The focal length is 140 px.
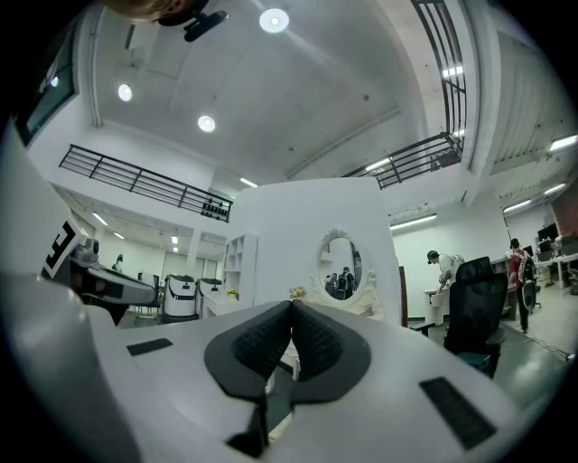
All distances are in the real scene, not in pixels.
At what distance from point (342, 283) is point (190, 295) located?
3043mm

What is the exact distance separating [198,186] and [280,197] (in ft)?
11.91

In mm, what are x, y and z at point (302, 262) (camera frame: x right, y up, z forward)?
(122, -346, 1560)

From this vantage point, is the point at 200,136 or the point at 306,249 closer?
the point at 306,249

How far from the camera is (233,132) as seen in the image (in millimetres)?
3889

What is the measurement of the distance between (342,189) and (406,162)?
2.44 metres

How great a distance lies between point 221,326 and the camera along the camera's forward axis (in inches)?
2.68

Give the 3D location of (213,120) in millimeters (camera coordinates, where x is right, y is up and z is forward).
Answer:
(-2413, 3472, 3199)

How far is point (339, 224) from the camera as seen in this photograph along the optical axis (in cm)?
134.7

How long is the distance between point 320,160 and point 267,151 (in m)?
2.22

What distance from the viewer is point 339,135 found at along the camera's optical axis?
4353 millimetres

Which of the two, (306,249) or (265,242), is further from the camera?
(265,242)

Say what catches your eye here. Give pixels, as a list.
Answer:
- mirror (342, 268)

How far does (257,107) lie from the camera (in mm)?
3257

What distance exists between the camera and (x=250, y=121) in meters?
3.67

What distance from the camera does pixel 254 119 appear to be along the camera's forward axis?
3.63 m

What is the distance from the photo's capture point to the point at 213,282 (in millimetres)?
2823
